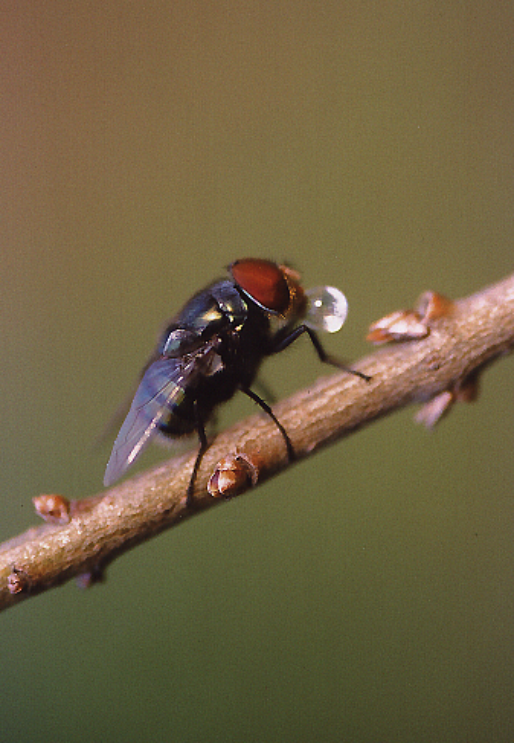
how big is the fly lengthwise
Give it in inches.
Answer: 0.4 in
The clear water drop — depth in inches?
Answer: 1.3 in
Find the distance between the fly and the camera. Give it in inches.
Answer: 1.4 in
